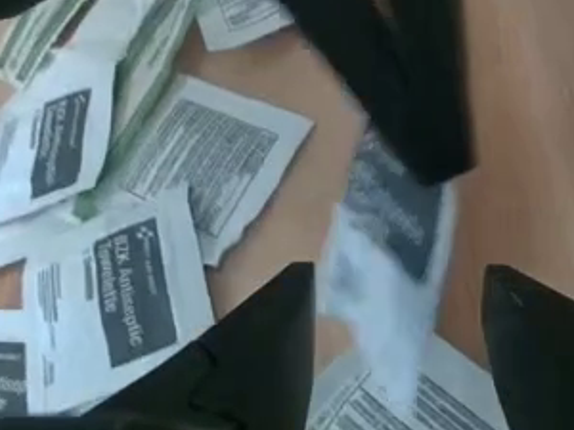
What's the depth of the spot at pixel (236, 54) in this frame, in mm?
Approximately 198 millimetres.
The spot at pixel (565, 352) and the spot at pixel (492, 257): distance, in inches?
My estimate is 2.6 inches.
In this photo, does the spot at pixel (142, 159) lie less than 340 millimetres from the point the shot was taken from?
Yep.
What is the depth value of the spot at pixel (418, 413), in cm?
Looks like 13.3 centimetres.
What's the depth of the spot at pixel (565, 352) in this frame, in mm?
About 73 millimetres from the camera.
